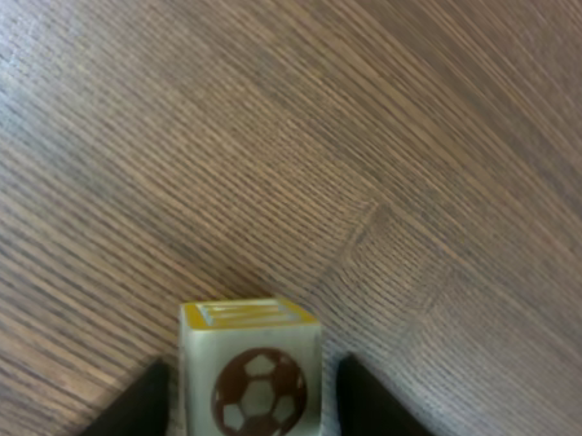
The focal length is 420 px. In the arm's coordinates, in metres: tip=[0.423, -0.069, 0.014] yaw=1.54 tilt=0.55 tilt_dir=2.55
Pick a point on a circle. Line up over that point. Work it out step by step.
Circle: at (259, 393)
Where the gripper would land: (253, 377)
Offset right in the picture ≈ -0.001 m
Offset up in the picture ≈ -0.002 m
Picture right, in the arm's axes = (cos(yaw), sin(yaw)) = (cos(1.54), sin(1.54)) = (0.031, 1.000)
Picture up, in the arm's axes = (-sin(yaw), cos(yaw)) = (-1.000, 0.031)
Move = offset right × picture right + offset up × picture up = -0.001 × (0.031, 1.000) + (-0.002) × (-1.000, 0.031) = (0.002, -0.001) m
Goal = tip + move = (0.423, -0.069) + (0.002, -0.001) = (0.425, -0.070) m
Length of the move = √(0.002² + (-0.001)²) = 0.002 m
Lined up already (within 0.02 m)? 0.002 < 0.02, so yes
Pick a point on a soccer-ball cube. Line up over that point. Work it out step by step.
Soccer-ball cube: at (250, 338)
Where the gripper would land: (253, 377)
Offset right in the picture ≈ -0.003 m
Offset up in the picture ≈ 0.010 m
Picture right, in the arm's axes = (cos(yaw), sin(yaw)) = (cos(1.54), sin(1.54)) = (0.031, 1.000)
Picture up, in the arm's axes = (-sin(yaw), cos(yaw)) = (-1.000, 0.031)
Move = offset right × picture right + offset up × picture up = -0.003 × (0.031, 1.000) + 0.010 × (-1.000, 0.031) = (-0.010, -0.003) m
Goal = tip + move = (0.423, -0.069) + (-0.010, -0.003) = (0.413, -0.072) m
Length of the move = √((-0.010)² + (-0.003)²) = 0.010 m
Lined up already (within 0.02 m)? 0.010 < 0.02, so yes
